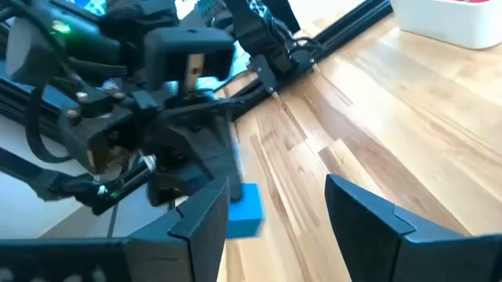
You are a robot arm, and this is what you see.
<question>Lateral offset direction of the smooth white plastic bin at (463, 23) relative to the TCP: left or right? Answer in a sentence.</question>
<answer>To line up with the smooth white plastic bin, the gripper must shift right.</answer>
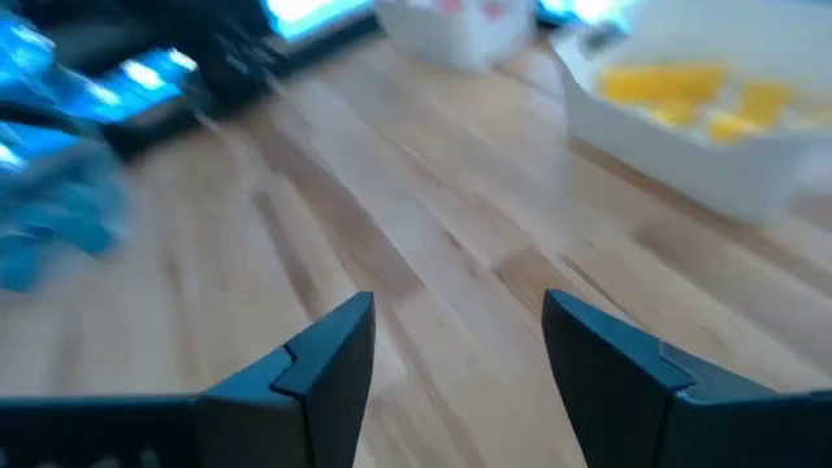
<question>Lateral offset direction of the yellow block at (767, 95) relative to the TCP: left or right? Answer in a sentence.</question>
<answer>To line up with the yellow block at (767, 95), the gripper must shift right.</answer>
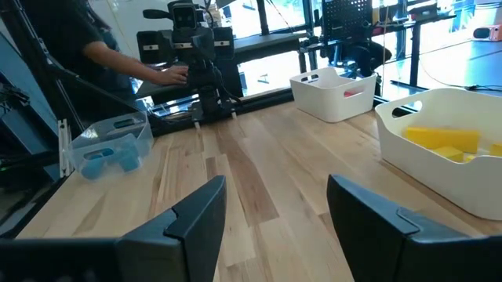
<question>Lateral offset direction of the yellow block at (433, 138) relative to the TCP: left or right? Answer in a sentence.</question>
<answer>To line up with the yellow block at (433, 138), the gripper must shift right.</answer>
